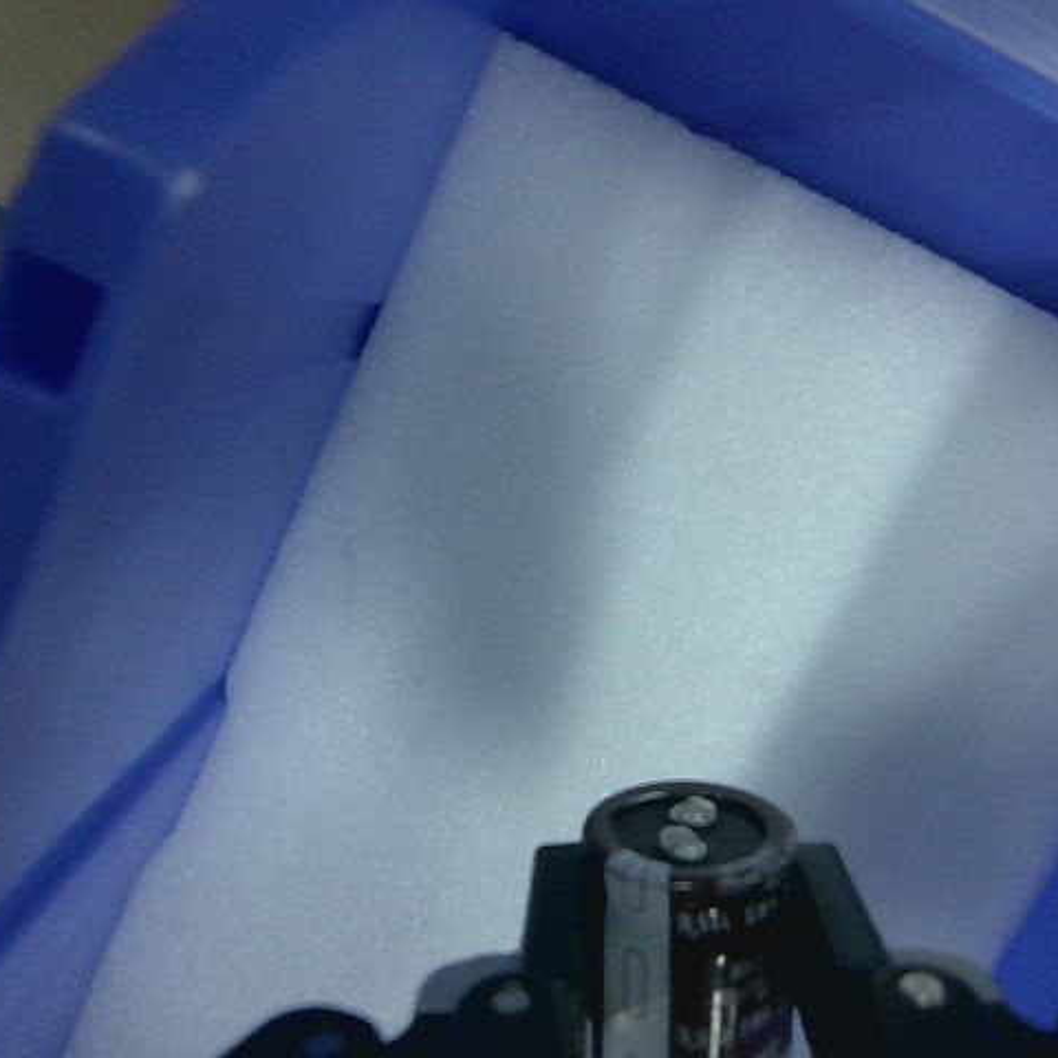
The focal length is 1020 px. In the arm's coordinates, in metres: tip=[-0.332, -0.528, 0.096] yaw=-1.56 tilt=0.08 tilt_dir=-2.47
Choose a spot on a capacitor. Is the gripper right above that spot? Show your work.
Capacitor: pixel (688, 858)
Going straight down, the gripper lands at: (686, 905)
Gap right in the picture: about -0.002 m
Gap up in the picture: about 0.020 m
Picture right, in the arm's axes = (cos(yaw), sin(yaw)) = (cos(-1.56), sin(-1.56)) = (0.011, -1.000)
Picture up, in the arm's axes = (-sin(yaw), cos(yaw)) = (1.000, 0.011)
Move = gap right * picture right + gap up * picture up = -0.002 * (0.011, -1.000) + 0.020 * (1.000, 0.011) = (0.020, 0.002) m
New position = tip + move = (-0.332, -0.528) + (0.020, 0.002) = (-0.312, -0.526) m
Length of the move = sqrt(0.020^2 + 0.002^2) = 0.02010 m
Lined up (within 0.02 m)? 0.02010 >= 0.02, so no
